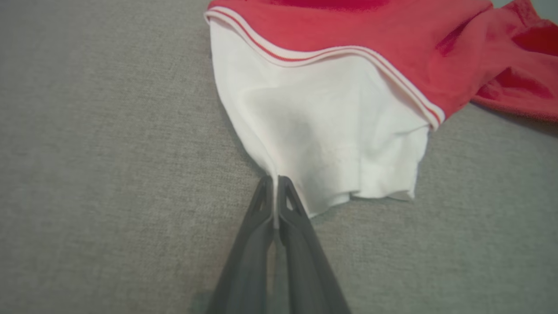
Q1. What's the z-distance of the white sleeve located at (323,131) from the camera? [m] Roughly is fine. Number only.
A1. 0.09

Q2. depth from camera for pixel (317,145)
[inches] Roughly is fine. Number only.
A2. 4

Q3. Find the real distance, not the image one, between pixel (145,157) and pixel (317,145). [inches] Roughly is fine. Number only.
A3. 3

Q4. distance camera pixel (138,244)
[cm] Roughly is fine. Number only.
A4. 8

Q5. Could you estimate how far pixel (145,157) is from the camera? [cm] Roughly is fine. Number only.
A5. 10

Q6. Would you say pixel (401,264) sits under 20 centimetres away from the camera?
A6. Yes.

